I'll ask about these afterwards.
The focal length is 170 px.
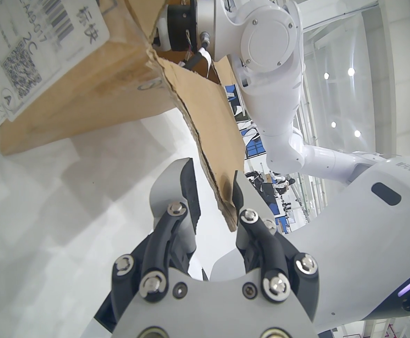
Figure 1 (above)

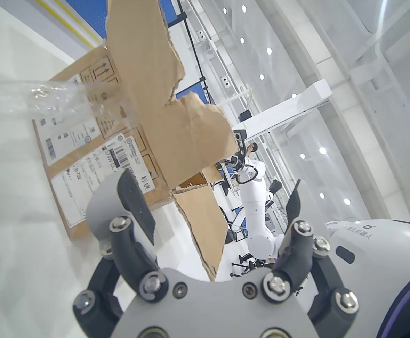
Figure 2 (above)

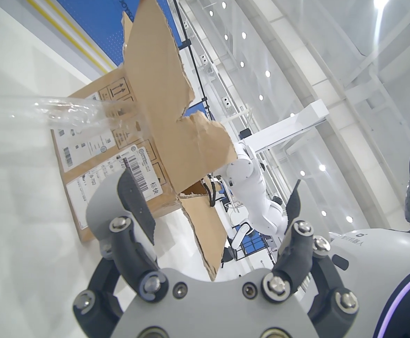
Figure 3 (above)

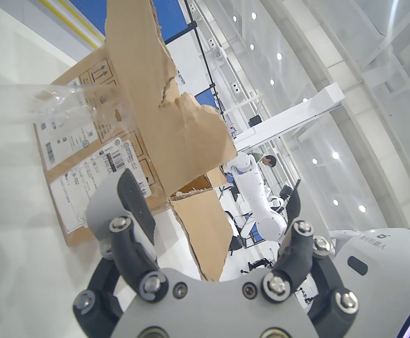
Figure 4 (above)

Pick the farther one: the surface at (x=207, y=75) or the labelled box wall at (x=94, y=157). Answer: surface at (x=207, y=75)
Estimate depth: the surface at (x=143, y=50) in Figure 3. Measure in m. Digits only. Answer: 0.219
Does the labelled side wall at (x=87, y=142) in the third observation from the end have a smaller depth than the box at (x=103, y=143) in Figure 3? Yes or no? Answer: yes
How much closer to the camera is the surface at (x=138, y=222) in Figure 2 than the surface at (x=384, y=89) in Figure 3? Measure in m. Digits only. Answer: 3.180
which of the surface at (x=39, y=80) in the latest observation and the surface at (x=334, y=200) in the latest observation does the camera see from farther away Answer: surface at (x=334, y=200) in the latest observation
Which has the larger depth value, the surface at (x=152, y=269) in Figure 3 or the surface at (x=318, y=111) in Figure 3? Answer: surface at (x=318, y=111) in Figure 3
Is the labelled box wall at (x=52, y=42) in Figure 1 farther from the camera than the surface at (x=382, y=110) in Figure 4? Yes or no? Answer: no
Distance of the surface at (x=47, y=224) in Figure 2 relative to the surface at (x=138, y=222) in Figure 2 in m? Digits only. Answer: 0.213
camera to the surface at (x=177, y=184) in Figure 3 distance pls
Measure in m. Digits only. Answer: 0.222
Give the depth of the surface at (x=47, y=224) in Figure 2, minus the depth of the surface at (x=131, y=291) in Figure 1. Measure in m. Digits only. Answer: 0.152
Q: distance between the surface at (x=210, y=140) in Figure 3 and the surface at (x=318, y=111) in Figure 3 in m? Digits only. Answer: 5.027
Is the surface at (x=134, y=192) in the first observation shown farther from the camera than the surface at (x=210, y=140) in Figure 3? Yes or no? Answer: yes
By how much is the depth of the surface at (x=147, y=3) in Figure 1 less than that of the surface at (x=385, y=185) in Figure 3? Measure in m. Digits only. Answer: 3.711
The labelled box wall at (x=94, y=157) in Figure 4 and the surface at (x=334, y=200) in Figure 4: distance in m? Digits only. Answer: 7.005
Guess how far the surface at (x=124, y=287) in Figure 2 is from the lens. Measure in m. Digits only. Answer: 0.266
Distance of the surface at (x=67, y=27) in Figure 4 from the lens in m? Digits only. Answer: 1.384
